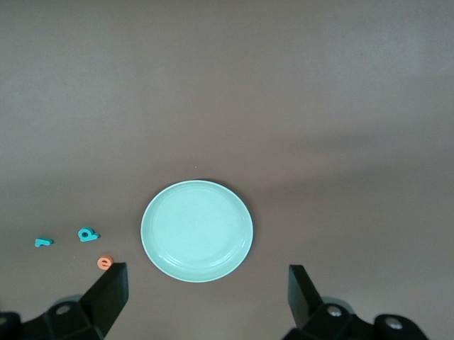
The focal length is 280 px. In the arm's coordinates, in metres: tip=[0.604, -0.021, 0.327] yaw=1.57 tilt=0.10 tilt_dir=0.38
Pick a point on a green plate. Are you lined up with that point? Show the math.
Green plate: pixel (196, 229)
Where the gripper would land: (214, 167)
Offset right in the image ~ -0.034 m
Offset up in the image ~ -0.118 m
Image right, in the arm's axes = (cos(yaw), sin(yaw)) = (cos(1.57), sin(1.57)) = (0.001, 1.000)
Image up, in the arm's axes = (-sin(yaw), cos(yaw)) = (-1.000, 0.001)
Move = offset right * image right + offset up * image up = -0.034 * (0.001, 1.000) + (-0.118) * (-1.000, 0.001) = (0.118, -0.034) m
Goal = tip + move = (0.604, -0.021) + (0.118, -0.034) = (0.722, -0.055) m
Distance to move = sqrt(0.118**2 + (-0.034)**2) = 0.123 m
Lined up (within 0.02 m)? 0.123 >= 0.02, so no
